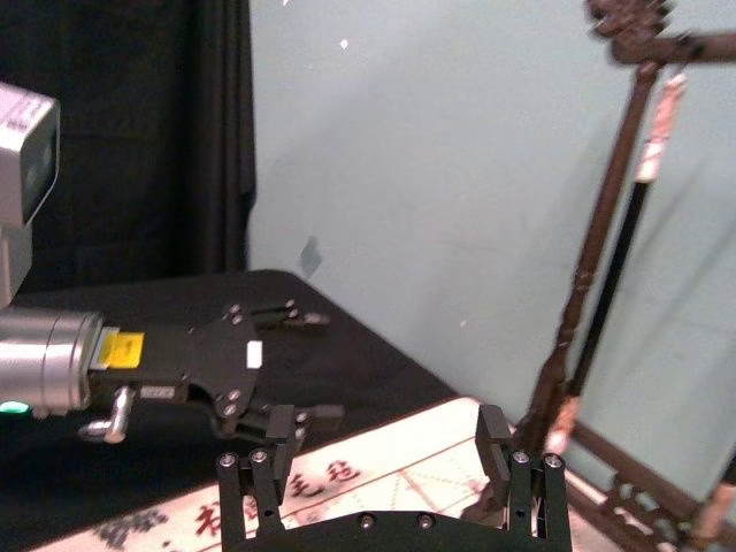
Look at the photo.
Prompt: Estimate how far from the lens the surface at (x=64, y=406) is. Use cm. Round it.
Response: 25 cm or so.

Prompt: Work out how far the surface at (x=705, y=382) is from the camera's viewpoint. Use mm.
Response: Its depth is about 328 mm.

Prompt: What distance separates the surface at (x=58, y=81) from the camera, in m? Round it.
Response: Roughly 0.71 m.

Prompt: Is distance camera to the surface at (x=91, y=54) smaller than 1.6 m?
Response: yep

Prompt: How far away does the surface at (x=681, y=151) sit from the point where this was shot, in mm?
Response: About 323 mm from the camera.

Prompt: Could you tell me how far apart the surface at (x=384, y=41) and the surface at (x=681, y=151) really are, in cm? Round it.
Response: My estimate is 37 cm.

